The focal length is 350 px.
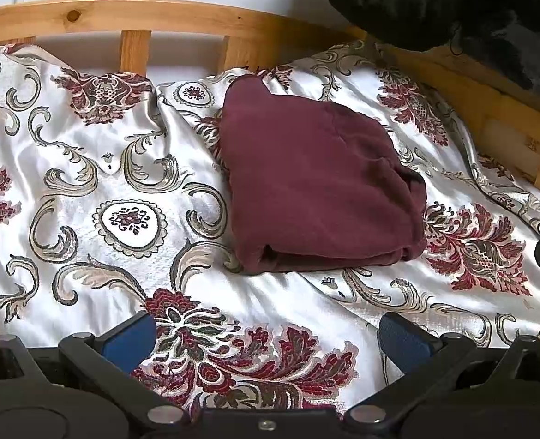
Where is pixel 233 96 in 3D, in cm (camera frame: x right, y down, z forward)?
(-4.6, -15.9, 42.3)

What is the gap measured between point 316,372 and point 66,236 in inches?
8.99

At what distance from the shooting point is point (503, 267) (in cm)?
36.0

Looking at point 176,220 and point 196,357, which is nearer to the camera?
point 196,357

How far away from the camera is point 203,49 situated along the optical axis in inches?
22.56

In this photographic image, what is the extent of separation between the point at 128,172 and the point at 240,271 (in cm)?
17.5

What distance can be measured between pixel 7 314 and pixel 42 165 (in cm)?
18.7

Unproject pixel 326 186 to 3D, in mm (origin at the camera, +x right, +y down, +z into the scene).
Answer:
(57, -34, 346)

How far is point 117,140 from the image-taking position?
38.6 cm

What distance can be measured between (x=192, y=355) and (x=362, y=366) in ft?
0.409

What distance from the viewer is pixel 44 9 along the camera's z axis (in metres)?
0.358

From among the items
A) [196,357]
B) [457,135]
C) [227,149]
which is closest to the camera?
[196,357]

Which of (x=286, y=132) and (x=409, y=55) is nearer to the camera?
(x=286, y=132)

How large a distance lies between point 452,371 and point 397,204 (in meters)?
0.284

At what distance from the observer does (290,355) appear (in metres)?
0.236

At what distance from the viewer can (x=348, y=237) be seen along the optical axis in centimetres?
30.9

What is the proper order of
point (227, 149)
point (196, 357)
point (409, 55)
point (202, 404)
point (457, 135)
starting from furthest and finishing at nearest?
1. point (409, 55)
2. point (457, 135)
3. point (227, 149)
4. point (196, 357)
5. point (202, 404)

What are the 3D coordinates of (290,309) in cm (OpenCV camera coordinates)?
(1.6, 7.3, 27.3)

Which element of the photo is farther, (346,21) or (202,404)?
(346,21)

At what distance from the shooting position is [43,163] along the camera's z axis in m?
0.313

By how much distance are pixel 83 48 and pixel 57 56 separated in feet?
0.151

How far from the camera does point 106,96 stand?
44.7cm

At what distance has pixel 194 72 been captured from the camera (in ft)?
1.938
